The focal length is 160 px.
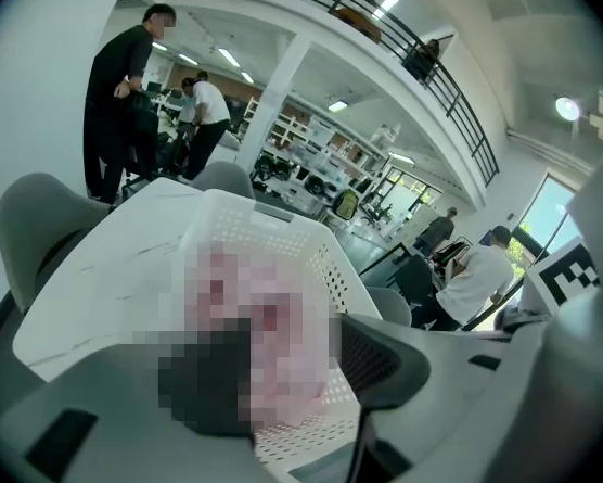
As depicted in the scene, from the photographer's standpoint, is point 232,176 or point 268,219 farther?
point 232,176

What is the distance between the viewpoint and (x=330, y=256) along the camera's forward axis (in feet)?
1.075

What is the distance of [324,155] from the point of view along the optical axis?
2.326 metres

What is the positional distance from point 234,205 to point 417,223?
16.934 feet

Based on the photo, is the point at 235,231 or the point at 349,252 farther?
the point at 349,252

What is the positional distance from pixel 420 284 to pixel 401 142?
397.7cm

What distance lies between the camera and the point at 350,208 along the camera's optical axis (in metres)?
2.248

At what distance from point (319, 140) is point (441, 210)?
431.3 cm

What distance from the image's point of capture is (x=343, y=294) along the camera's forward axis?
0.276m

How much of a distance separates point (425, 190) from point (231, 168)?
19.351ft

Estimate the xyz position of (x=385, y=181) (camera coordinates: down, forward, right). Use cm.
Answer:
(-227.8, 573.5, 327.9)

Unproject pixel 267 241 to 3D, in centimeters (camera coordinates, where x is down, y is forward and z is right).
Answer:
(0.0, 33.5, -7.1)

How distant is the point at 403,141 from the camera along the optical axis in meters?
3.415

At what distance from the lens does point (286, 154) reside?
91.71 inches

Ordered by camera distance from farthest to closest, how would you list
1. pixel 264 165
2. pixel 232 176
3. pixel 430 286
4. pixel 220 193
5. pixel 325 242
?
1. pixel 264 165
2. pixel 430 286
3. pixel 232 176
4. pixel 325 242
5. pixel 220 193

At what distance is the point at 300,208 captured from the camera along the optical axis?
317.7cm

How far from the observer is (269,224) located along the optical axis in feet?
1.025

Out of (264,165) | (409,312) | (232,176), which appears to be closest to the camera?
(409,312)

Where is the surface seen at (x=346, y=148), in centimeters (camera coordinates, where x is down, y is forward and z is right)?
(-145.7, 229.9, 72.0)

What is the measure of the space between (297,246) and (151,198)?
1.727 ft

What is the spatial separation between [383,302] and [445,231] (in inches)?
129.99

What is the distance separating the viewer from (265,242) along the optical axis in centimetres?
33.6
